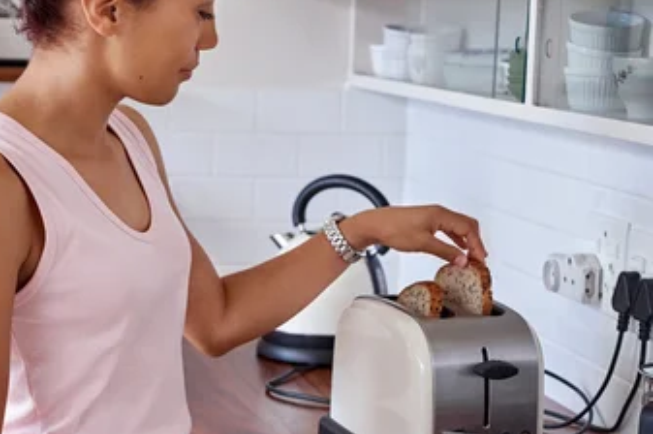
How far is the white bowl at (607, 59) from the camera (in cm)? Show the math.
Edge pixels: (566, 48), (640, 57)
Actual size: about 10.1 cm
Size in the image = sqrt((640 - 566)^2 + (57 - 48)^2) = 75 px
Focal length: about 1560 px
Distance = focal length * actual size / size in the image = 1560 * 10.1 / 75 = 210.1 cm
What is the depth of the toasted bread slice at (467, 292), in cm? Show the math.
Edge pixels: (435, 282), (491, 282)
Actual size: about 7.2 cm
Size in the image = 491 - 435 = 56 px
Distance = focal length * actual size / size in the image = 1560 * 7.2 / 56 = 200.6 cm
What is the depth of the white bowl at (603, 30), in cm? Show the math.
Edge pixels: (568, 26), (647, 36)
Actual size: about 10.7 cm
Size in the image = sqrt((647 - 568)^2 + (36 - 26)^2) = 80 px
Distance = focal length * actual size / size in the image = 1560 * 10.7 / 80 = 208.7 cm
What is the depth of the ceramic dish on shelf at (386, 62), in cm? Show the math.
Edge pixels: (370, 62), (407, 62)
Actual size: about 7.7 cm
Size in the image = 407 - 370 = 37 px
Distance = focal length * actual size / size in the image = 1560 * 7.7 / 37 = 324.6 cm
